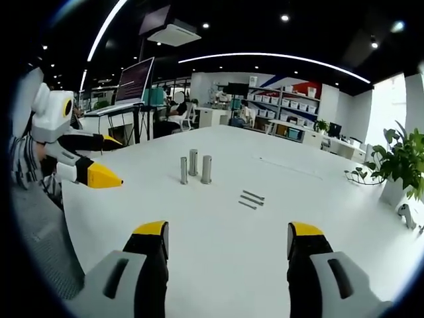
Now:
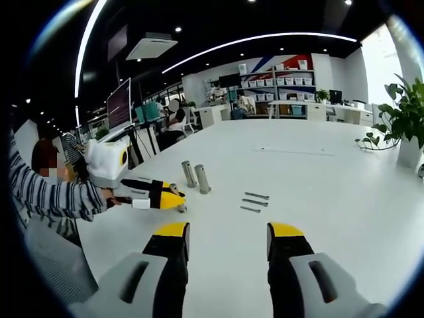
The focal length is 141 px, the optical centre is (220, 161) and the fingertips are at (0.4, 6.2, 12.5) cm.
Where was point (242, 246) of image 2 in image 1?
[239, 235]
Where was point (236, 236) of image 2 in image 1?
[233, 225]
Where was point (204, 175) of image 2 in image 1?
[210, 166]
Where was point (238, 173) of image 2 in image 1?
[238, 173]
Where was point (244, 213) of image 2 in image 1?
[241, 207]
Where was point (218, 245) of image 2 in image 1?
[216, 231]
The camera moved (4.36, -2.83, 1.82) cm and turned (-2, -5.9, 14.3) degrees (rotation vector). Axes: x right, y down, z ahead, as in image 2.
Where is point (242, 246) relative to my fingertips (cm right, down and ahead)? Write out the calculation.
Same point in image 1: (239, 235)
Lens distortion: significant, but it mostly cancels in the depth
Corrected for the turn = (239, 235) rotated by (2, 5.9, -14.3) degrees = (271, 222)
Parallax in x = 271 - 242 = 29 px
Pixels from centre = 271 - 220 = 51 px
Depth = (focal length · move right - pixels from centre · move ahead) / parallax = (141 · 4.36 - 51 · 1.82) / 29 = (614.76 - 92.82) / 29 = 521.94 / 29 = 18.0 cm
Right of the camera ≈ 3.3 cm
Down from the camera ≈ 12.6 cm
Offset = (right, down, depth) - fingertips = (3.3, 12.6, 18.0) - (0.4, 6.2, 12.5) = (2.9, 6.4, 5.5) cm
Between the fingers? no
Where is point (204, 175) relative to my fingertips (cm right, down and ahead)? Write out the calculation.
Same point in image 1: (210, 166)
Lens distortion: small
Corrected for the turn = (210, 166) rotated by (2, 5.9, -14.3) degrees = (225, 162)
Parallax in x = 225 - 204 = 21 px
Pixels from centre = 225 - 220 = 5 px
Depth = (focal length · move right - pixels from centre · move ahead) / parallax = (141 · 4.36 - 5 · 1.82) / 21 = (614.76 - 9.1) / 21 = 605.66 / 21 = 28.8 cm
Right of the camera = (x - centre x) · depth / focal length = (204 - 220) · 28.8 / 141 = -3.3 cm
Down from the camera = (y - centre y) · depth / focal length = (175 - 161) · 28.8 / 141 = 2.9 cm
Offset = (right, down, depth) - fingertips = (-3.3, 2.9, 28.8) - (0.4, 6.2, 12.5) = (-3.7, -3.3, 16.3) cm
Between the fingers? no
